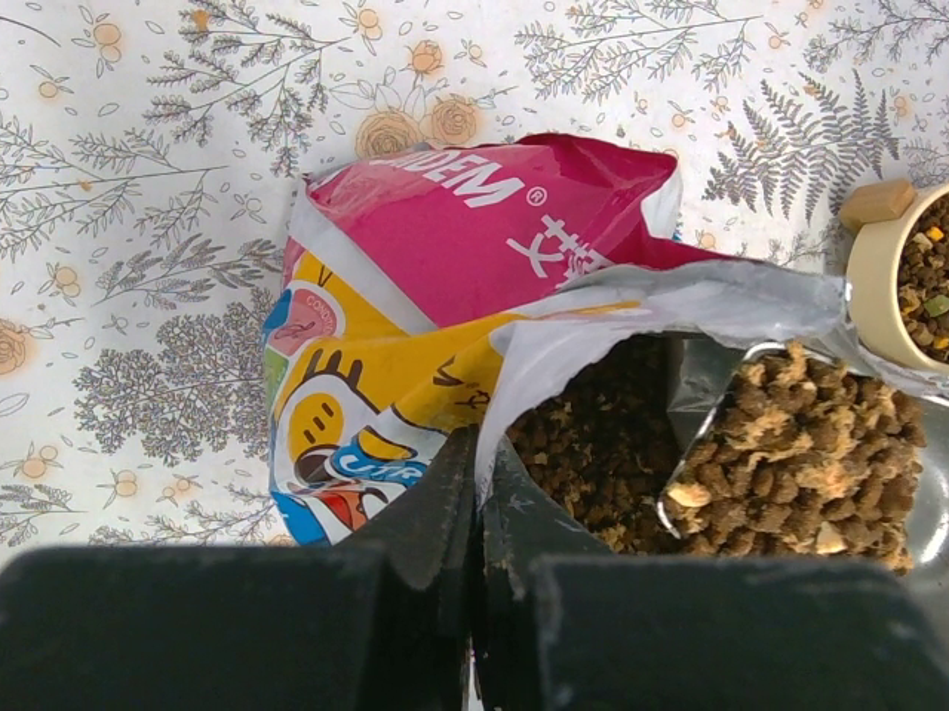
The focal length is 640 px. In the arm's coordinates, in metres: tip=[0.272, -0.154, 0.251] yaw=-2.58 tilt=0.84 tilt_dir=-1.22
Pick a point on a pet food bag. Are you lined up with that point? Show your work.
Pet food bag: at (482, 259)
Where the gripper would land, going straight down: (393, 370)
Offset right in the picture ≈ 0.009 m
Offset up in the picture ≈ 0.046 m
Picture right, in the arm's axes = (cos(yaw), sin(yaw)) = (cos(-2.58), sin(-2.58)) = (-0.846, -0.533)
Picture up, in the arm's axes = (-sin(yaw), cos(yaw)) = (0.533, -0.846)
Move = offset right · picture right + offset up · picture up = 0.009 · (-0.846, -0.533) + 0.046 · (0.533, -0.846) = (0.017, -0.044) m
Goal = tip + move = (0.272, -0.154) + (0.017, -0.044) = (0.289, -0.198) m
Distance to move = √(0.017² + (-0.044)²) = 0.047 m
Lined up (within 0.02 m)? 0.047 ≥ 0.02, so no
